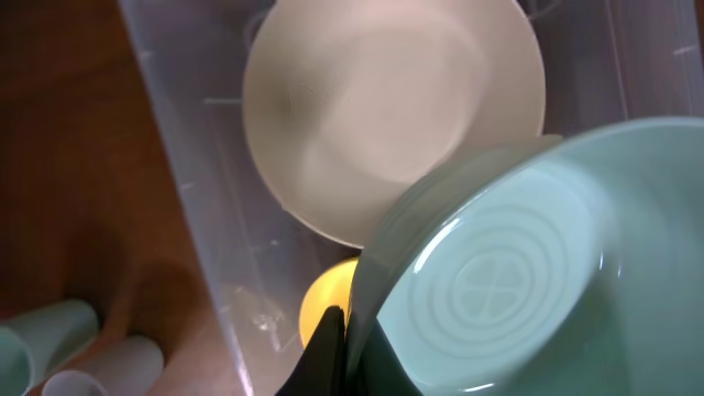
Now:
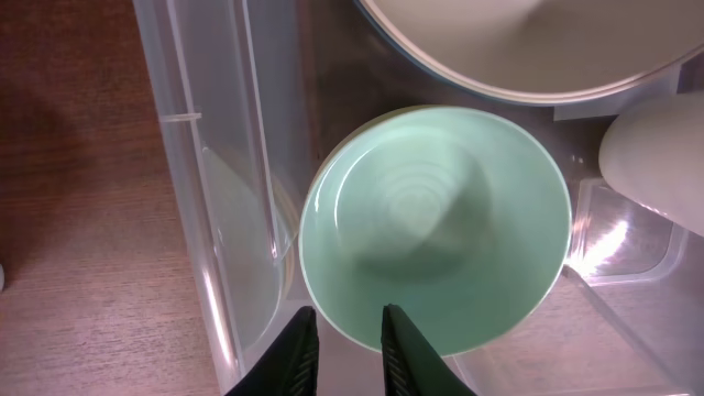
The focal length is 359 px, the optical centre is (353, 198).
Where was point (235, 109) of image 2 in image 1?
[267, 257]
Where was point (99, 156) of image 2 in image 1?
[201, 291]
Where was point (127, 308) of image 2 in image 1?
[222, 380]
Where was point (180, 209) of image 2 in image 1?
[245, 316]
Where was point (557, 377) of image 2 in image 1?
out of view
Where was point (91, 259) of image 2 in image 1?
[201, 350]
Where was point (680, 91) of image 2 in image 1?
hidden
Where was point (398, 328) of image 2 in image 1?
on the gripper
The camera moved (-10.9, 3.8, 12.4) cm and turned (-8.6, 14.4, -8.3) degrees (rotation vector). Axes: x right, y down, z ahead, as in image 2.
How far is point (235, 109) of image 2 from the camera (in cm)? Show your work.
Match in image 1: (267, 257)
Lens distortion: small
Corrected for the turn = (267, 257) rotated by (8.6, -14.4, 8.3) degrees = (160, 185)
Disparity in y = 185 - 109 = 76 px
Pixels from centre = 185 - 198 = -13 px
Depth = (focal length · move down - pixels from centre · move ahead) / disparity = (359 · 3.8 - (-13) · 12.4) / 76 = (1364.2 - (-161.2)) / 76 = 1525.4 / 76 = 20.1 cm
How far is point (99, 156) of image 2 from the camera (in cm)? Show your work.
Match in image 1: (201, 291)
Lens distortion: small
Corrected for the turn = (201, 291) rotated by (8.6, -14.4, 8.3) degrees = (75, 213)
Disparity in y = 213 - 156 = 57 px
Pixels from centre = 213 - 198 = 15 px
Depth = (focal length · move down - pixels from centre · move ahead) / disparity = (359 · 3.8 - 15 · 12.4) / 57 = (1364.2 - 186) / 57 = 1178.2 / 57 = 20.7 cm
